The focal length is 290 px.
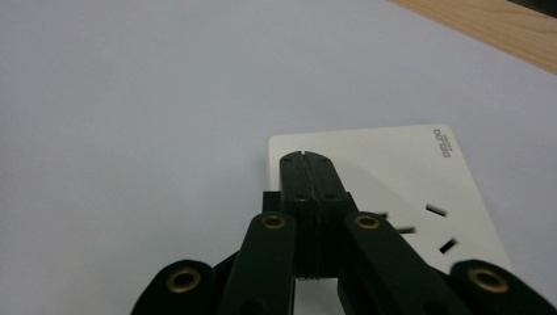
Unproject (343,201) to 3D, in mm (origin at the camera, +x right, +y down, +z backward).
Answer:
(17, 12, -76)

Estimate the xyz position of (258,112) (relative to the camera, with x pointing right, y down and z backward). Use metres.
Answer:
(-0.012, -0.027, -0.170)

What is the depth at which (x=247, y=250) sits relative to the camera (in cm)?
6.0

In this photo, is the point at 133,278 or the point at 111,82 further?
the point at 111,82

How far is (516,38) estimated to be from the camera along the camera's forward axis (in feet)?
0.72

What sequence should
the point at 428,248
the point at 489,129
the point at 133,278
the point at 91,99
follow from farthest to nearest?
the point at 91,99
the point at 489,129
the point at 133,278
the point at 428,248

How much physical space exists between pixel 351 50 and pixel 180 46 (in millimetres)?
120

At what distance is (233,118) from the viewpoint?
169mm

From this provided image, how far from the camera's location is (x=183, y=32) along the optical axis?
212 mm

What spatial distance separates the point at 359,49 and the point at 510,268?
0.15 m

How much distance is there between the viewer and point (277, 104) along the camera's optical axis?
0.17 meters

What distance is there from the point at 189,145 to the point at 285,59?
0.09 metres

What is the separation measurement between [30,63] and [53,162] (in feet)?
0.31

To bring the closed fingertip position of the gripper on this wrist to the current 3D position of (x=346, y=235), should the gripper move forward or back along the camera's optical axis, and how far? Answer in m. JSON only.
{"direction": "back", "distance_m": 0.045}

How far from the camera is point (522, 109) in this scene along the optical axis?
16.3cm

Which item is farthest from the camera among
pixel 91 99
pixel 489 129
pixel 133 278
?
pixel 91 99

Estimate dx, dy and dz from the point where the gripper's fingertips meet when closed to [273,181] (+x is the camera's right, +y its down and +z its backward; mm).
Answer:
(-10, 2, 8)

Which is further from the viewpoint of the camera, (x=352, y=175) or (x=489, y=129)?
(x=489, y=129)

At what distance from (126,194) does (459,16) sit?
0.927 feet

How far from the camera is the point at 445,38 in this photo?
195 millimetres

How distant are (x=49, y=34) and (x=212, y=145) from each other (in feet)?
0.57

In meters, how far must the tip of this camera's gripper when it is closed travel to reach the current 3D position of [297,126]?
0.06

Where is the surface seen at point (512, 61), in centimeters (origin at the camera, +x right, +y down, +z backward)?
(15.0, -6.1, -18.1)

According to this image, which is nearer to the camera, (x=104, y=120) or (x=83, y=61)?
(x=104, y=120)

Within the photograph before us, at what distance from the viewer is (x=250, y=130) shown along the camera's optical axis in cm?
16.4

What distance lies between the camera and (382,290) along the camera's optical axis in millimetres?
50

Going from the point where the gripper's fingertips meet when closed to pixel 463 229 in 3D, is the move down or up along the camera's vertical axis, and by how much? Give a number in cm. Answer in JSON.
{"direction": "down", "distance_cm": 2.0}
